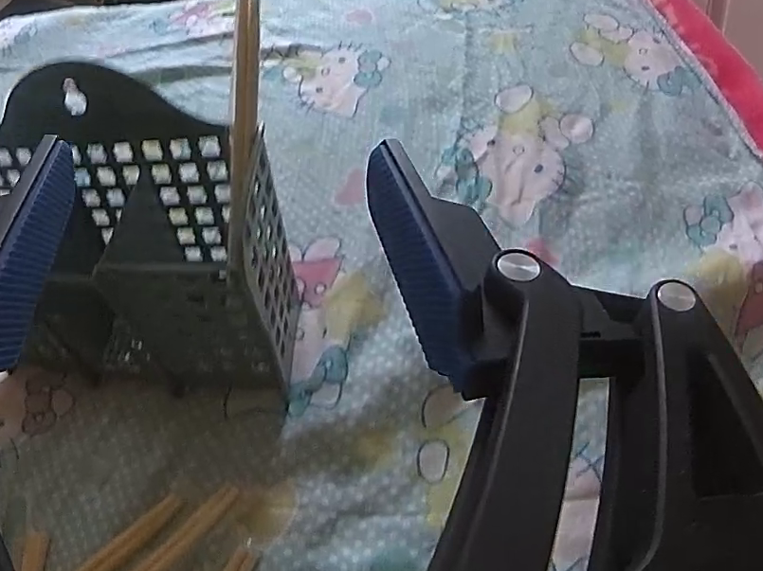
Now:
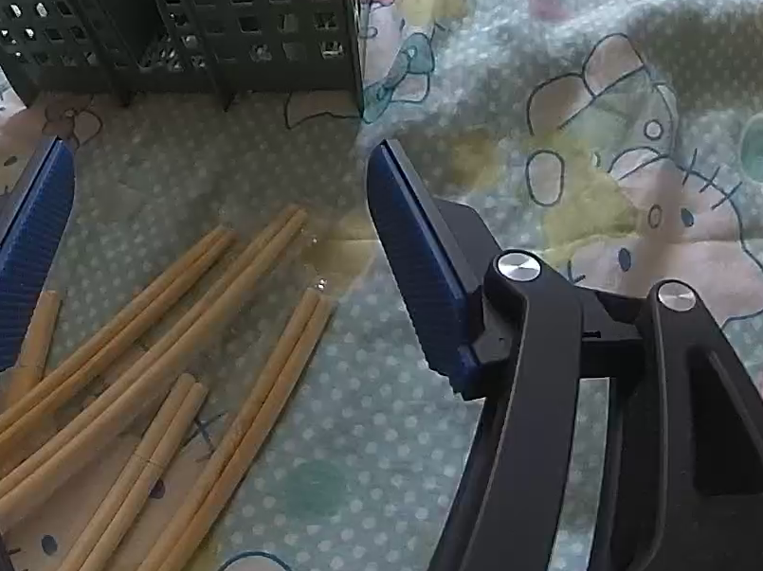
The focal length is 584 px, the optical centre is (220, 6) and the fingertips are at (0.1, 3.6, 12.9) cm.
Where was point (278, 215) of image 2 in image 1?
[218, 490]
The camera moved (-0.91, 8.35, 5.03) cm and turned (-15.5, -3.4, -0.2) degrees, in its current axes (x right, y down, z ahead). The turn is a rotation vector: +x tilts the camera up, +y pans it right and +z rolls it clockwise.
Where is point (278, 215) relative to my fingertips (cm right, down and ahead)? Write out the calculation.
Same point in image 1: (218, 490)
Lens distortion: too large to triangulate
Depth by eye ≈ 19.6 cm
Right of the camera ≈ 2.0 cm
Down from the camera ≈ 7.4 cm
From the fingertips = (right, down, depth) - fingertips = (2.0, 7.4, 19.6) - (0.1, 3.6, 12.9) = (1.9, 3.8, 6.7) cm
Would closing now pinch that exact spot? no
